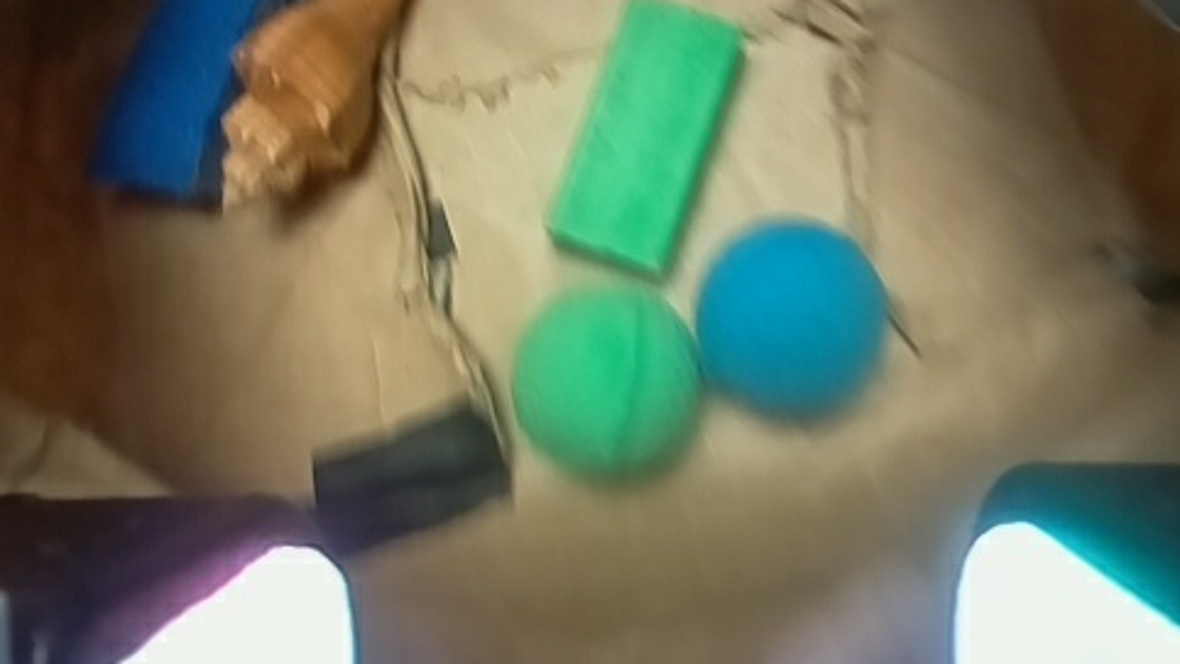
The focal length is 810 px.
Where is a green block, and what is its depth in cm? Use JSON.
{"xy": [669, 77], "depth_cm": 19.6}
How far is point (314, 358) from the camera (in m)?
0.20
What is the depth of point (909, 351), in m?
0.19
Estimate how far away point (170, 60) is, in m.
0.20
